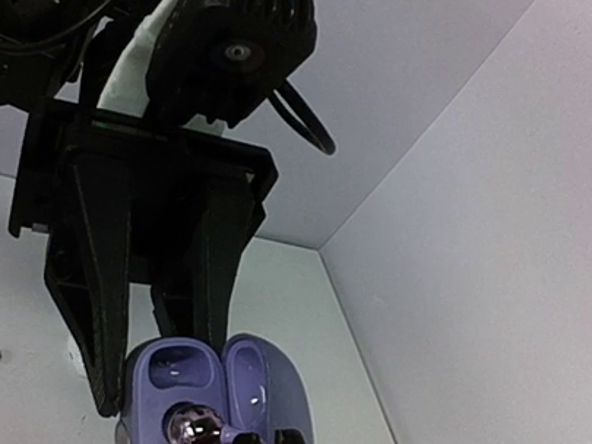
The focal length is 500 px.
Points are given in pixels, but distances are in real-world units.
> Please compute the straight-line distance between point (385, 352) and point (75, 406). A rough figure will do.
0.47 metres
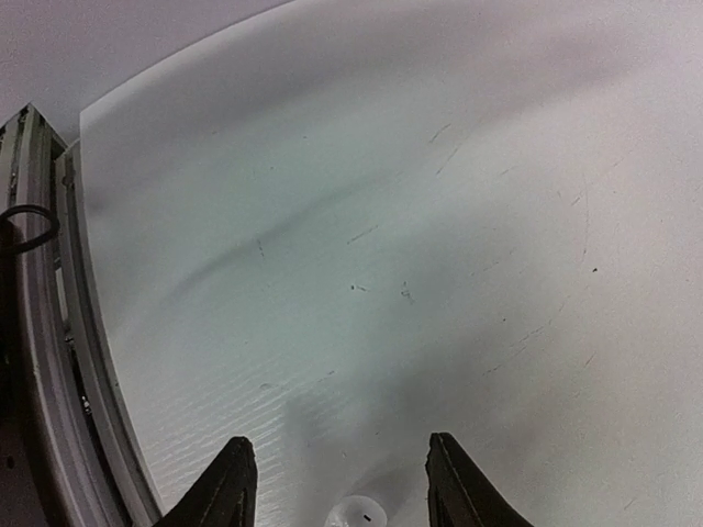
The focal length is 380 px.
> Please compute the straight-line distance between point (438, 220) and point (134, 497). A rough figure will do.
0.18 metres
